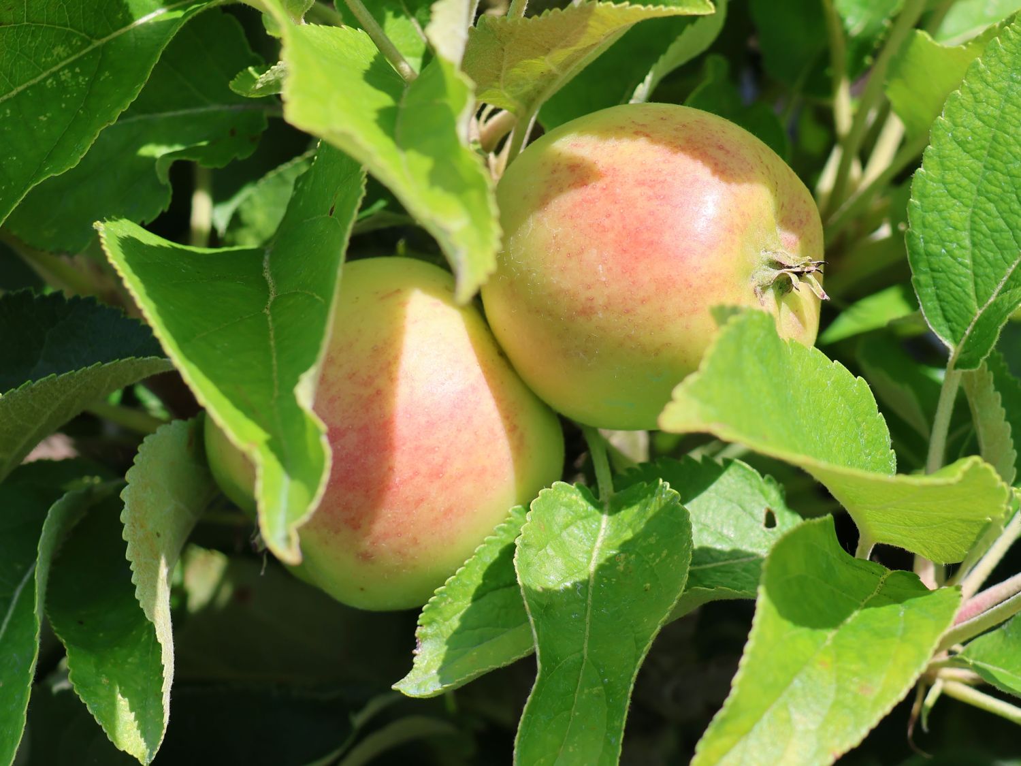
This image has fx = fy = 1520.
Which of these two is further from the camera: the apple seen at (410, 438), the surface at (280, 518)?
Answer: The apple seen at (410, 438).
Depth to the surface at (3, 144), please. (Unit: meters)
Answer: ~0.284 meters.
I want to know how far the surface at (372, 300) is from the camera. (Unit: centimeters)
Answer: ~28.7 centimeters.
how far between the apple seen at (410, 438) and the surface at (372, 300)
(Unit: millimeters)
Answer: ~28 millimeters.
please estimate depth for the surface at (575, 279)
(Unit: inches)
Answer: ~10.6 inches.
